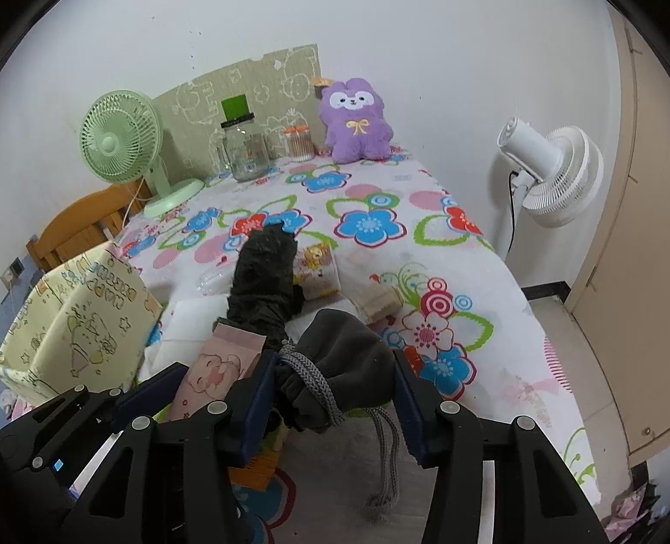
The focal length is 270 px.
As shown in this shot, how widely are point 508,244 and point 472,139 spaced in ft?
1.019

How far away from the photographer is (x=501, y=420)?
121mm

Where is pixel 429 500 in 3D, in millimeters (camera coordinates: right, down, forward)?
(51, 120, 95)

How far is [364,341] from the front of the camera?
0.116 metres

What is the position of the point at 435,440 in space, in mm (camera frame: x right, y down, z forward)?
(30, 49, 63)

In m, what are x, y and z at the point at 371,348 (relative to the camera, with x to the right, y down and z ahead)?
(0.016, 0.033, 0.112)

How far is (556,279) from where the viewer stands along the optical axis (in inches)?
37.30

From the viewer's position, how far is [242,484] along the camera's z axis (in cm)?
9.9

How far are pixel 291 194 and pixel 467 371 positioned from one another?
0.360 meters

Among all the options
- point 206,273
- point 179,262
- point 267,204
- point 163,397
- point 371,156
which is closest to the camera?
point 163,397

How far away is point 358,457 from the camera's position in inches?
4.84

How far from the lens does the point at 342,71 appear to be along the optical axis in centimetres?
49.5

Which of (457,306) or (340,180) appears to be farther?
(340,180)

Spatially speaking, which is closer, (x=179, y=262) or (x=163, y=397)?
(x=163, y=397)

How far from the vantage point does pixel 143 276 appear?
1.026 feet

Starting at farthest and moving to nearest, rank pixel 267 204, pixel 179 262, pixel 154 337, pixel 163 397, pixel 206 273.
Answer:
pixel 267 204, pixel 179 262, pixel 206 273, pixel 154 337, pixel 163 397

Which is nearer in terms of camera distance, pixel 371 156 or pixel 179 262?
pixel 179 262

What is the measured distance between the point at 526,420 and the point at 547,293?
1.358 m

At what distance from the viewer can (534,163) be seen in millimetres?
450

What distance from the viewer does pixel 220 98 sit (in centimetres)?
51.6

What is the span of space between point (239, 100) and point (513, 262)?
104.8 cm

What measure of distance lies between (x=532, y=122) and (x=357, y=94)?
539 mm

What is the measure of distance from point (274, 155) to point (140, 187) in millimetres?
426
